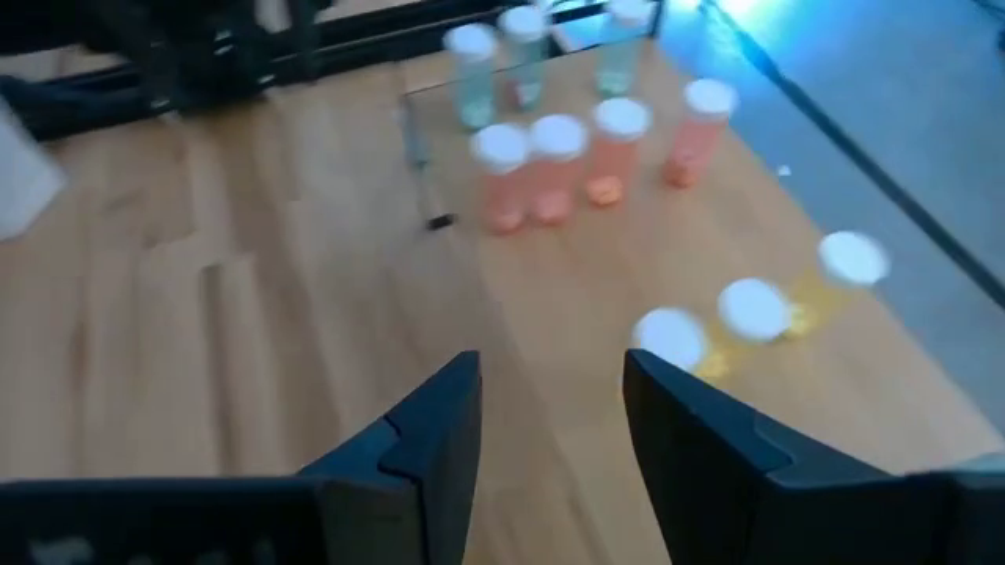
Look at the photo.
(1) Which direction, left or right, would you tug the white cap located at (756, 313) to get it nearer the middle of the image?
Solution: left
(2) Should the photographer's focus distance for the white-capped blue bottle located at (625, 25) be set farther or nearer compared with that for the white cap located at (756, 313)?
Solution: farther
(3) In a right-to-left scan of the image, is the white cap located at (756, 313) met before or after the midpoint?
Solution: before
